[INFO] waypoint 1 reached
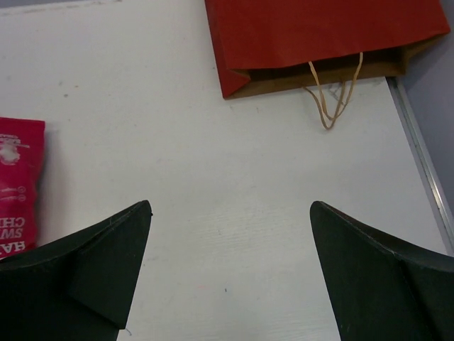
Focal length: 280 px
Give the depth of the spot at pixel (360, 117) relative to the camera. approximately 44.3 cm
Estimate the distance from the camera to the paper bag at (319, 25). approximately 39.7 cm
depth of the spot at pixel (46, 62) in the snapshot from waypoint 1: approximately 47.5 cm
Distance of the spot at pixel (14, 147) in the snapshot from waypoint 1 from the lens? approximately 36.6 cm
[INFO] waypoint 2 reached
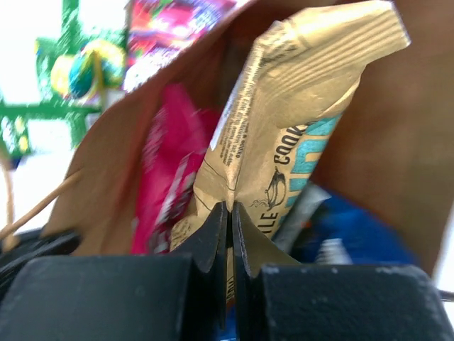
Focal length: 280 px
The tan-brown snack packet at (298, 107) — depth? approximately 13.8 cm
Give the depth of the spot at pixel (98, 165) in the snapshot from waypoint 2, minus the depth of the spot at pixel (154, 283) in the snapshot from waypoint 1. -20.8 cm
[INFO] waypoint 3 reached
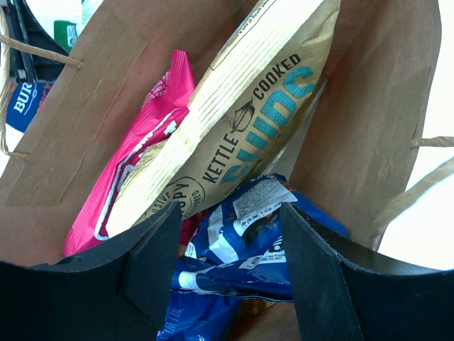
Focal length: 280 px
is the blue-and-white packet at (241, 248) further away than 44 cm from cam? nope
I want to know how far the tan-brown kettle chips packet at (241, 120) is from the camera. approximately 18.0 cm
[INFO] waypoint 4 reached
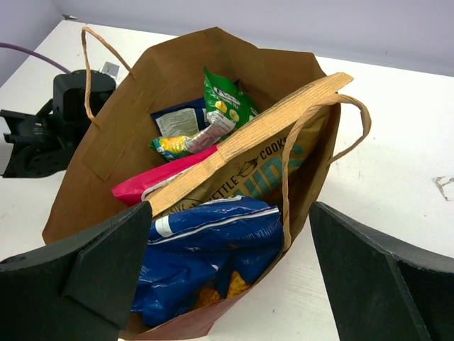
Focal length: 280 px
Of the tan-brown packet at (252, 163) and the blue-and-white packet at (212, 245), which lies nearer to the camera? the blue-and-white packet
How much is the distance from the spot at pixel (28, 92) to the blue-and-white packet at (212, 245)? approximately 73.1 cm
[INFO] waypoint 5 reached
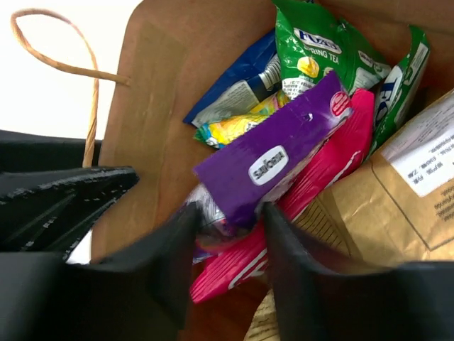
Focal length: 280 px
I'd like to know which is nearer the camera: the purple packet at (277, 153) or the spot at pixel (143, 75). the purple packet at (277, 153)
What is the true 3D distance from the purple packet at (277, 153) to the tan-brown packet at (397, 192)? approximately 5.4 cm
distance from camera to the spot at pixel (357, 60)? approximately 19.7 cm
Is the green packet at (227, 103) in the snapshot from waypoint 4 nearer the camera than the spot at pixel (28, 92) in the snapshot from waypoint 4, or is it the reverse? the green packet at (227, 103) in the snapshot from waypoint 4
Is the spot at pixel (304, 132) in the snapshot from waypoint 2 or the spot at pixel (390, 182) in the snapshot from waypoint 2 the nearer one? the spot at pixel (304, 132) in the snapshot from waypoint 2
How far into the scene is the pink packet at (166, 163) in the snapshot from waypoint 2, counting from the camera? approximately 19.5 cm
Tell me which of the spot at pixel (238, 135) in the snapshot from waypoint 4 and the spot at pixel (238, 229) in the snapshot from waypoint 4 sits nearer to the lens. the spot at pixel (238, 229) in the snapshot from waypoint 4
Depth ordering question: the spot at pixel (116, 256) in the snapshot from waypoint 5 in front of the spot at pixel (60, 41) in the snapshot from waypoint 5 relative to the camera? yep
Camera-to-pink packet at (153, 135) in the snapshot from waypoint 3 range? approximately 22.3 cm
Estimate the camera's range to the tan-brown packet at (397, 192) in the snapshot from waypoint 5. approximately 11.9 cm
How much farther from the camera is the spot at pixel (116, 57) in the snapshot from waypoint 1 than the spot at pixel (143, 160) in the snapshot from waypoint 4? 14.7 cm
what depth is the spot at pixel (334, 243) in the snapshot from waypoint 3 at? approximately 8.8 cm
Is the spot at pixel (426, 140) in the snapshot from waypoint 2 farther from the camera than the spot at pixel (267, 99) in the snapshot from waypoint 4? nope
